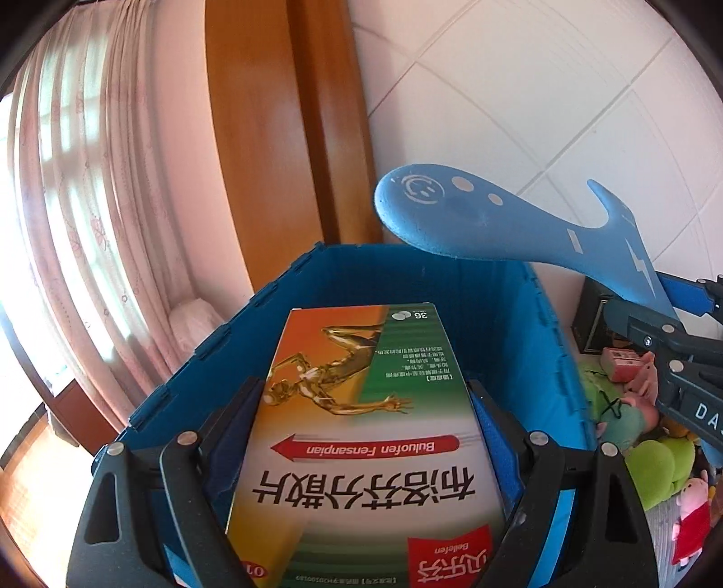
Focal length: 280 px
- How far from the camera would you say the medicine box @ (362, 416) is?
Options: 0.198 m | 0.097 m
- 0.097 m
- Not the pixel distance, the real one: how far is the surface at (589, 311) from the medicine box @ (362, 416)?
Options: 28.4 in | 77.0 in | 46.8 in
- 28.4 in
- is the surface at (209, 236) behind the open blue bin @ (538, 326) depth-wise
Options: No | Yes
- Yes
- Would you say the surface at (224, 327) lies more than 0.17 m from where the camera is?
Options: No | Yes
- Yes
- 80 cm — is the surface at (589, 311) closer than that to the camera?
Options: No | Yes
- Yes
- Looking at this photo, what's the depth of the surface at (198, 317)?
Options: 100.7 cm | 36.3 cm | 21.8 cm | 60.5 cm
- 100.7 cm
